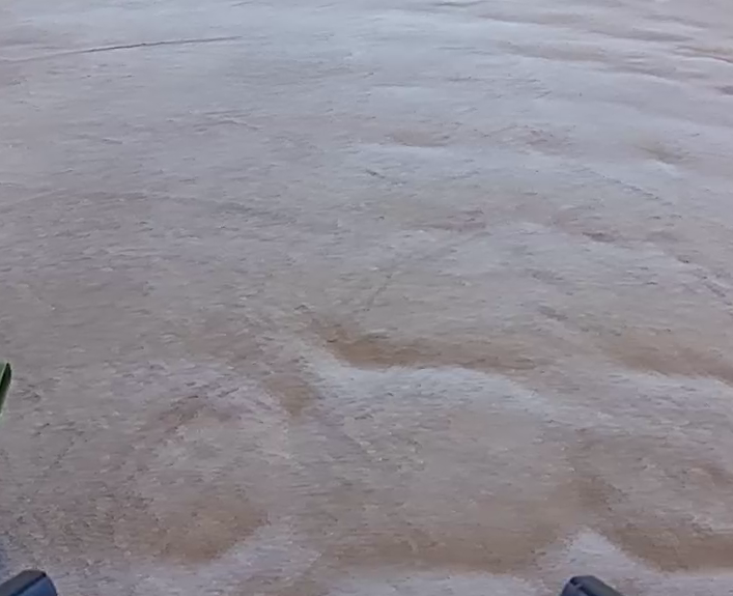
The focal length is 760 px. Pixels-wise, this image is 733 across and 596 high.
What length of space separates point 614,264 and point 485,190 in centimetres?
10.5

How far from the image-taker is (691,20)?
0.96 metres

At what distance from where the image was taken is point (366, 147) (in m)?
0.56

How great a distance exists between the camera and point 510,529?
30.6 cm

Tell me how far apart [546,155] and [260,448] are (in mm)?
340

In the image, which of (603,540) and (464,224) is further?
(464,224)

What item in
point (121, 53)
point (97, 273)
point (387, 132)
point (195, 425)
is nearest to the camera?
point (195, 425)

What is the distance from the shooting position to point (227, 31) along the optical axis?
755mm

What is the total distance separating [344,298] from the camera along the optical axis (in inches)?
16.38

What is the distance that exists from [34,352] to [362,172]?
251mm

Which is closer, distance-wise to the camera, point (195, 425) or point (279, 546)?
point (279, 546)

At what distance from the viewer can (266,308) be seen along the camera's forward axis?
0.41 meters

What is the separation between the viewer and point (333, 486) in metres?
0.32

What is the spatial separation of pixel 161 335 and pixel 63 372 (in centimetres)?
5.3

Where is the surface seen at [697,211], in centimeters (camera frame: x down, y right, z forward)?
(-6.6, 23.6, 52.1)

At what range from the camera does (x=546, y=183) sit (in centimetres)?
53.0

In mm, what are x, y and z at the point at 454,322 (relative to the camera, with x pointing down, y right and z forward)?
(12, 46, 403)

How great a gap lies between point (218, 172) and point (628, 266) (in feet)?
0.90

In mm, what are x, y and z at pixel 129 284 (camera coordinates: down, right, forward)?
(-9, -130, 415)

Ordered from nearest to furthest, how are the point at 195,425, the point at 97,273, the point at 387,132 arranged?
the point at 195,425 < the point at 97,273 < the point at 387,132

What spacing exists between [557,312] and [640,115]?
12.78 inches

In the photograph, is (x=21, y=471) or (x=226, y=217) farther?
(x=226, y=217)

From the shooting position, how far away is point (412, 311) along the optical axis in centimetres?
41.0
